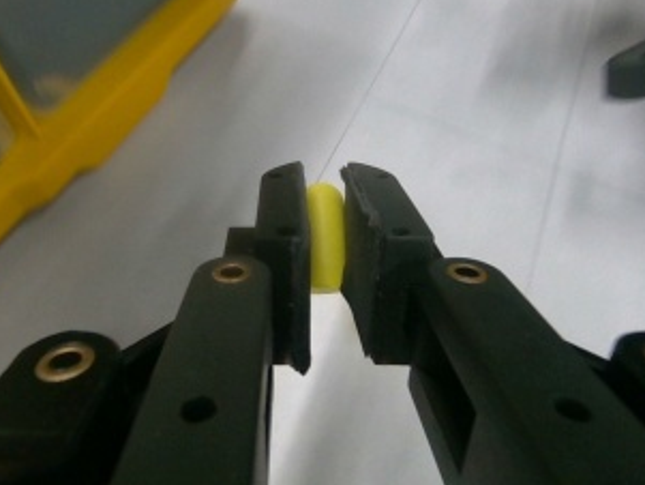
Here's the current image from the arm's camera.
**Where along the depth axis is the point at x=223, y=24, counting from the camera? Reply in plain English.**
Looking through the camera, the point at x=223, y=24 is about 241 millimeters away.

**need distance the plug near x=324, y=239 to the organiser near x=50, y=149
Reply in plain English.**
Taking depth into account, the plug near x=324, y=239 and the organiser near x=50, y=149 are 119 millimeters apart.

**Guess how far the organiser near x=50, y=149 is from the lens. Reply in plain English.**
In this image, the depth of the organiser near x=50, y=149 is roughly 163 millimeters.

**does the camera sit more than 52 millimeters from the plug near x=324, y=239
(yes/no)**
yes

